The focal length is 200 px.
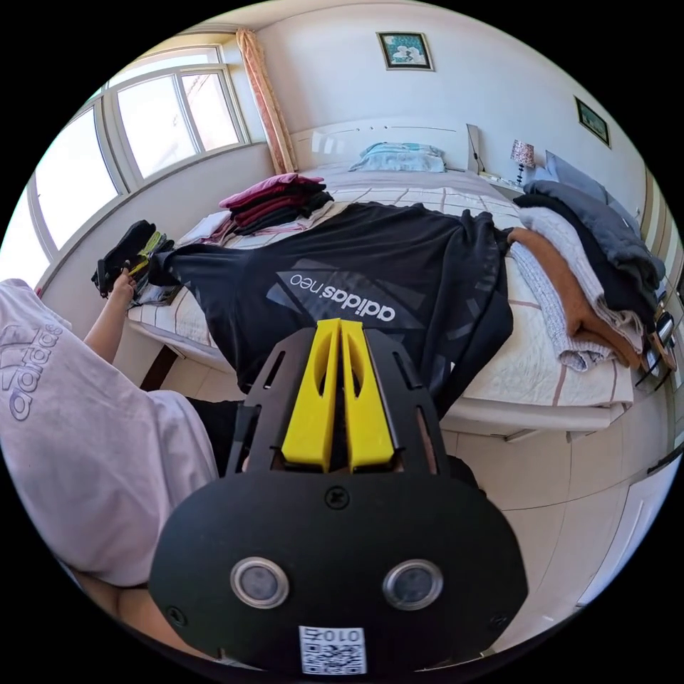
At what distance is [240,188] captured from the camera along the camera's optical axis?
168.1 cm

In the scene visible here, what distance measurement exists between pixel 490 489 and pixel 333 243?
1.30 m

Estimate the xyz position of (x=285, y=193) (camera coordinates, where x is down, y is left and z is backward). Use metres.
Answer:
(-0.628, 0.232, -0.648)

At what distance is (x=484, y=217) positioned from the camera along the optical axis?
0.54m

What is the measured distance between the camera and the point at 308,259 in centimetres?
56.1

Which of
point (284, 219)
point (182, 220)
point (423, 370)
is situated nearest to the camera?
point (423, 370)

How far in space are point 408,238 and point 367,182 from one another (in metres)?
1.14

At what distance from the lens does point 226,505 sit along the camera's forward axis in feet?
0.13

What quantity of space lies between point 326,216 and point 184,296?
712mm

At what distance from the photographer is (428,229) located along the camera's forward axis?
58.2 centimetres

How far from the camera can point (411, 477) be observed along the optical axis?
1.91 inches

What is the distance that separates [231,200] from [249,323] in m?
0.69

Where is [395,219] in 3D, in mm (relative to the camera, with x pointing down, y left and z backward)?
(-487, -199, -647)

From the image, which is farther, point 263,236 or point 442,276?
point 263,236

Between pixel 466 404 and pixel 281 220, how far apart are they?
0.94m

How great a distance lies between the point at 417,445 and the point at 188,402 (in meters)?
0.49

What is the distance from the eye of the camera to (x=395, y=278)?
1.492 ft

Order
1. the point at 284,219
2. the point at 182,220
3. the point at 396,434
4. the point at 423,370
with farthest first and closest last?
the point at 182,220
the point at 284,219
the point at 423,370
the point at 396,434

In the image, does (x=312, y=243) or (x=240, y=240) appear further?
(x=240, y=240)

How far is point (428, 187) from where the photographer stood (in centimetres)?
101.3

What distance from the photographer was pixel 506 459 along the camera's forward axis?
0.73 meters

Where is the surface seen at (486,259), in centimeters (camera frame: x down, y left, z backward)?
(-23.9, -39.0, -42.3)
